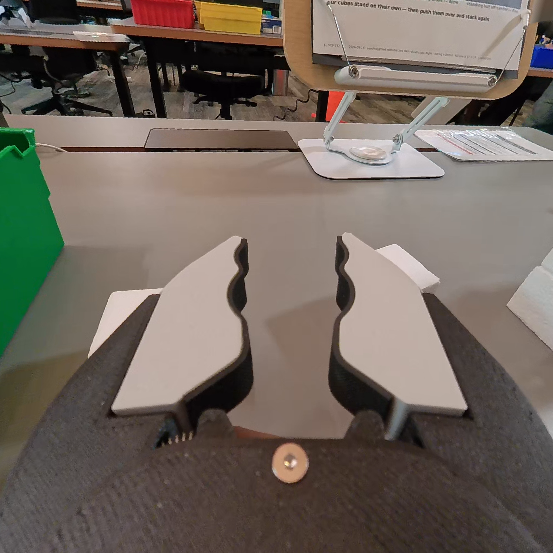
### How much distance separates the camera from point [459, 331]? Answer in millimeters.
77 mm.

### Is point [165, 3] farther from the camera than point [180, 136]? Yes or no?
Yes.

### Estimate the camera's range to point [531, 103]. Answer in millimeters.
3717 mm.

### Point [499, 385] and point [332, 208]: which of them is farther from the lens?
Point [332, 208].

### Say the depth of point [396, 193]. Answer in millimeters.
414 mm.

